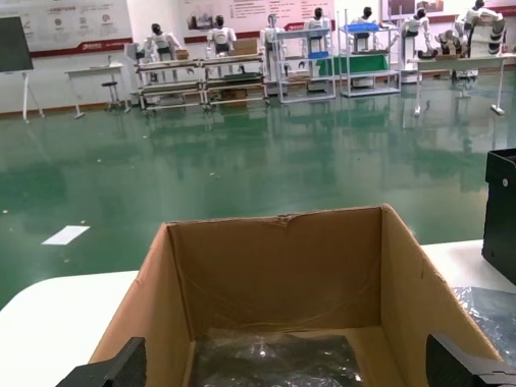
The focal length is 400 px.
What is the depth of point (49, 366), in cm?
45.6
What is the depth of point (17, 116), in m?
6.674
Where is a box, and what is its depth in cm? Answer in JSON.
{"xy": [349, 273], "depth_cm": 44.6}
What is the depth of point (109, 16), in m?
6.330
